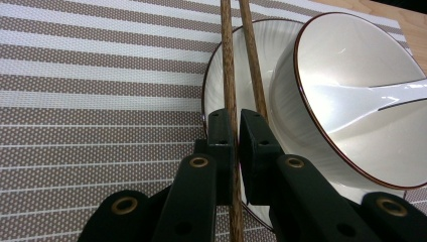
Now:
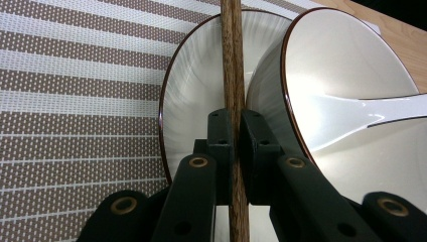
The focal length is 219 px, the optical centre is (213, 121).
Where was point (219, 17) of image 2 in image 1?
[243, 28]
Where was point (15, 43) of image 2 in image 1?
[94, 60]
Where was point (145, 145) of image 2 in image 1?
[189, 134]
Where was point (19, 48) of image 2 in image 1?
[97, 64]
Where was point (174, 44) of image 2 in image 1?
[207, 53]
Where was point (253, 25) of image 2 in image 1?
[272, 32]
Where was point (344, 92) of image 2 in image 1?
[356, 81]
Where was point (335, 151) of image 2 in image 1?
[353, 135]
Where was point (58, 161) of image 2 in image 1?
[127, 145]
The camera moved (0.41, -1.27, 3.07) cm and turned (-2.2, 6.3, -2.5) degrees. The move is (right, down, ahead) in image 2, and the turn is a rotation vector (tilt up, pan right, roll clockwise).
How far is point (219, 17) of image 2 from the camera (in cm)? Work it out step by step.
In image 1: (243, 28)
Lens distortion: small
Corrected for the turn = (243, 28) rotated by (2.2, -6.3, 2.5) degrees = (223, 20)
Disparity in x = 223 - 219 = 4 px, too small to triangulate
Estimated depth: about 13.0 cm
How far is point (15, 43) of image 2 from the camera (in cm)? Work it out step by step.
In image 1: (94, 60)
Lens distortion: small
Corrected for the turn = (94, 60) rotated by (2.2, -6.3, 2.5) degrees = (62, 40)
Disparity in x = 62 - 15 = 47 px
Pixels from centre = 62 - 213 = -151 px
Depth = (focal length * move right - pixels from centre * move ahead) / disparity = (219 * 0.41 - (-151) * 3.07) / 47 = (89.79 - (-463.57)) / 47 = 553.36 / 47 = 11.8 cm
